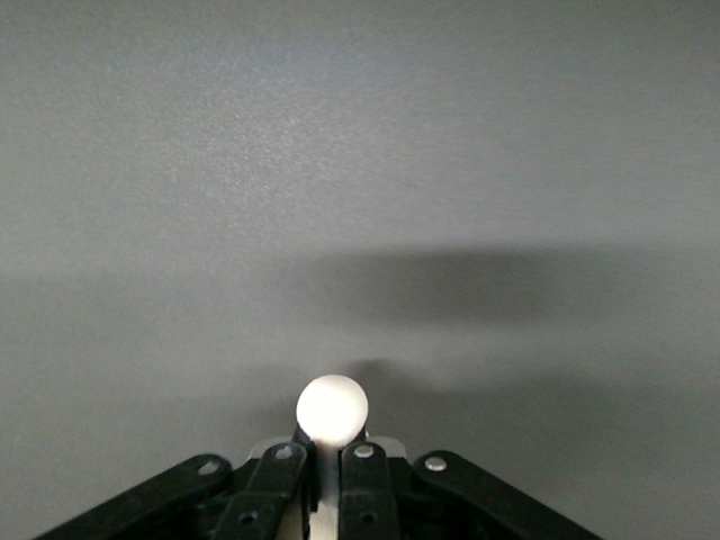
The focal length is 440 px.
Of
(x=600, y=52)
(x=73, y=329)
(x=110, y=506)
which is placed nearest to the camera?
(x=110, y=506)

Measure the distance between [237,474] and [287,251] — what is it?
0.089 metres

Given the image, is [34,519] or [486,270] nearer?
[486,270]

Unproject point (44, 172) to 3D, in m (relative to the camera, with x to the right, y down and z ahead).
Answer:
(-0.135, -0.043, 0.183)

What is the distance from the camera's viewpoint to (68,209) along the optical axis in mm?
184

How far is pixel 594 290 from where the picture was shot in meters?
0.173

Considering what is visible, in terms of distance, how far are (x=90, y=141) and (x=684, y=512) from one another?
29.3 centimetres

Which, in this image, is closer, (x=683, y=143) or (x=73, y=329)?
(x=683, y=143)

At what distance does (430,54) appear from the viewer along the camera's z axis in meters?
0.166

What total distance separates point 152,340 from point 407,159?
133 millimetres

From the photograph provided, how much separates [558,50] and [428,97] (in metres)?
0.051

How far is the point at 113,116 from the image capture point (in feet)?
0.583

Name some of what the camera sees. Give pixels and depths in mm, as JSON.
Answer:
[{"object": "bun", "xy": [333, 408], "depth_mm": 133}]

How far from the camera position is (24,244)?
187 mm

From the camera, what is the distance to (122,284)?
187 mm

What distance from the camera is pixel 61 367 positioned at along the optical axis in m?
0.193

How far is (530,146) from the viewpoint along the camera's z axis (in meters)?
0.168

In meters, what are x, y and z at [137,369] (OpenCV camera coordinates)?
(-0.100, 0.042, 0.191)
